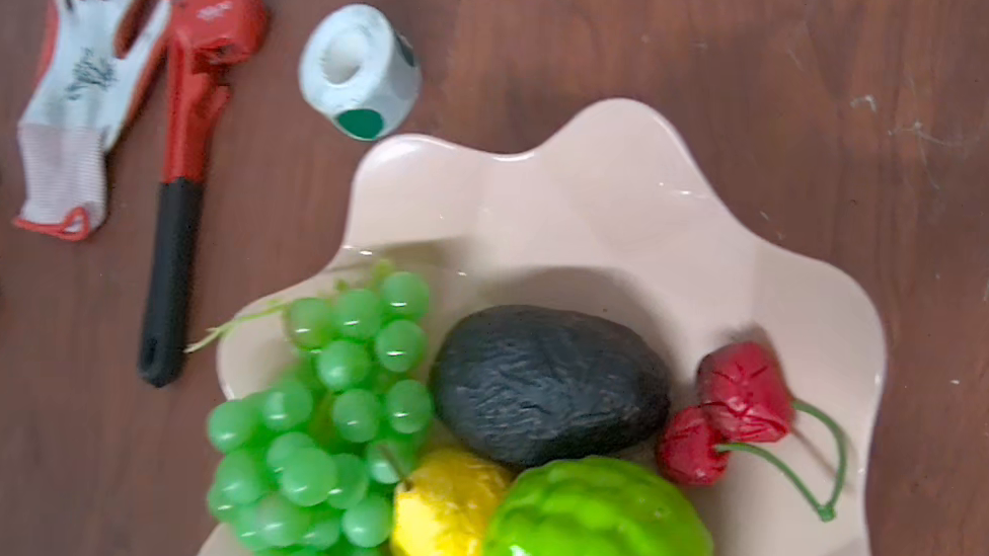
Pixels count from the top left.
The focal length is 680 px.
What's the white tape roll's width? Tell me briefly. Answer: 6.1cm wide.
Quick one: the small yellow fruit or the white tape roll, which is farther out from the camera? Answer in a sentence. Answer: The white tape roll is further away.
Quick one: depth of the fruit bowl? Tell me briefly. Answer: About 26.2cm from the camera.
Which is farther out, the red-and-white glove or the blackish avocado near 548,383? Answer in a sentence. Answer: The farther one is the red-and-white glove.
